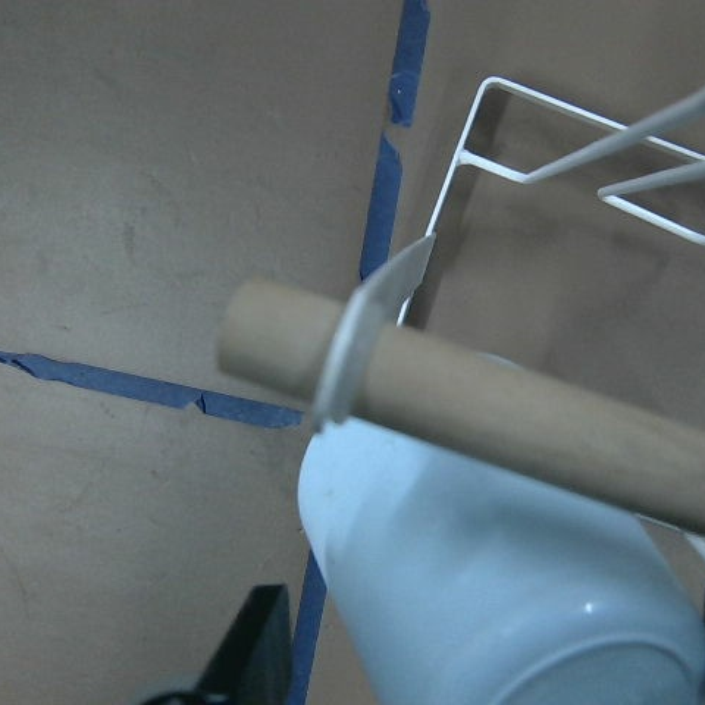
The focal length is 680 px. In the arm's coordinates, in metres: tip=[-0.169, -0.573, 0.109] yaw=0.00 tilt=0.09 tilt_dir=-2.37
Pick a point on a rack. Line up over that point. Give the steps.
Rack: pixel (619, 134)
Spot straight below the gripper: (492, 458)
Error right in the picture ≈ 0.045 m
Error up in the picture ≈ 0.122 m
Picture right, in the arm's axes = (cos(yaw), sin(yaw)) = (cos(0.00), sin(0.00)) = (1.000, 0.000)
Picture up, in the arm's axes = (-sin(yaw), cos(yaw)) = (0.000, 1.000)
Move = error right × picture right + error up × picture up = 0.045 × (1.000, 0.000) + 0.122 × (0.000, 1.000) = (0.045, 0.122) m
New position = tip + move = (-0.169, -0.573) + (0.045, 0.122) = (-0.124, -0.451) m
Length of the move = √(0.045² + 0.122²) = 0.130 m
Lined up before moving (within 0.02 m)? 0.130 ≥ 0.02, so no
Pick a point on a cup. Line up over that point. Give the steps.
Cup: pixel (485, 586)
Spot straight below the gripper: (492, 458)
Error right in the picture ≈ -0.002 m
Error up in the picture ≈ 0.026 m, after correcting for the viewing angle (in raw pixels, the point is below the landing spot)
Picture right, in the arm's axes = (cos(yaw), sin(yaw)) = (cos(0.00), sin(0.00)) = (1.000, 0.000)
Picture up, in the arm's axes = (-sin(yaw), cos(yaw)) = (0.000, 1.000)
Move = error right × picture right + error up × picture up = -0.002 × (1.000, 0.000) + 0.026 × (0.000, 1.000) = (-0.002, 0.026) m
New position = tip + move = (-0.169, -0.573) + (-0.002, 0.026) = (-0.171, -0.547) m
Length of the move = √((-0.002)² + 0.026²) = 0.026 m
Lined up before moving (within 0.02 m)? 0.026 ≥ 0.02, so no
